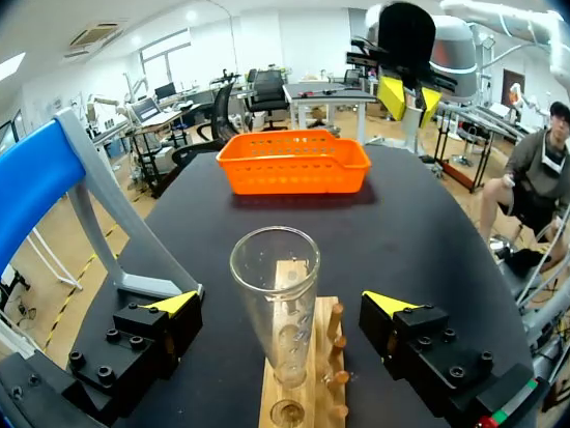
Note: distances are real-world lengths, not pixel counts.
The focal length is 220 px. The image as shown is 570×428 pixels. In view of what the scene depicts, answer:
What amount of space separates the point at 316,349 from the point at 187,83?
19.473 ft

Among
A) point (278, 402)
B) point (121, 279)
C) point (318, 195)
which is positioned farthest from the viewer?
point (318, 195)

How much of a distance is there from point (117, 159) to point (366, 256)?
4834 mm

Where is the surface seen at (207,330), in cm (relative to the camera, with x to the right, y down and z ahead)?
(-9.3, 14.1, 22.9)

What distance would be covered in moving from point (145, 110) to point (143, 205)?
95.2cm

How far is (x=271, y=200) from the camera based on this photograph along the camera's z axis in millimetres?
430

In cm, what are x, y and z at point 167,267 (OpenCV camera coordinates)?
(-13.6, 6.3, 22.4)

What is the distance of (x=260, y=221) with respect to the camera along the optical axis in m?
0.38

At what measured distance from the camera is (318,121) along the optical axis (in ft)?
8.78

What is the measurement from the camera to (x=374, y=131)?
310.9cm

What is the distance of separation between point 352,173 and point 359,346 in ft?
0.97

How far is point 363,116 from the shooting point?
1.67 metres

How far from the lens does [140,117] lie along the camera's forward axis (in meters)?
1.51

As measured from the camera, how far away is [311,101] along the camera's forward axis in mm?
1479

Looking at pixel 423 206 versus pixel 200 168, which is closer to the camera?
pixel 423 206

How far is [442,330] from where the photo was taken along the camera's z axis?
0.187 feet

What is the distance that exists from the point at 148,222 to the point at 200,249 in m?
0.17

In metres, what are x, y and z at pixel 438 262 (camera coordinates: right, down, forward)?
(0.238, 0.075, 0.274)

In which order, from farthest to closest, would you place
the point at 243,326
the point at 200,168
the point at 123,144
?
the point at 123,144 > the point at 200,168 > the point at 243,326

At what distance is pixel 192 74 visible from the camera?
4250 millimetres

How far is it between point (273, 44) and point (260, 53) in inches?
14.04

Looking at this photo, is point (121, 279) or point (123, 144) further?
point (123, 144)
